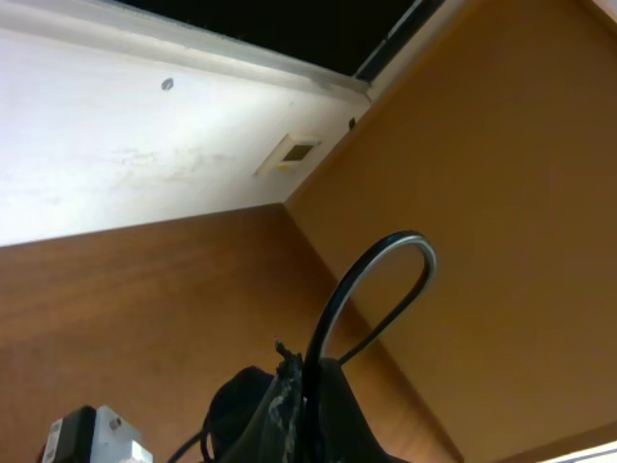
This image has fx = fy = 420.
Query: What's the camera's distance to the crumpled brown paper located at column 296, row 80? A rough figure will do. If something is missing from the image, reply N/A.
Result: N/A
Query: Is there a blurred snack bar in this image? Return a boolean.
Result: false
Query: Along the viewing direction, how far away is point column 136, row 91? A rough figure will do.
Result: The camera is 53 cm from point column 136, row 91.
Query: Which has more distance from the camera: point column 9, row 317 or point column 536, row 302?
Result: Point column 536, row 302 is deeper.
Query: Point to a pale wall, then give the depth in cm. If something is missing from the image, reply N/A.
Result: column 59, row 142, 53 cm
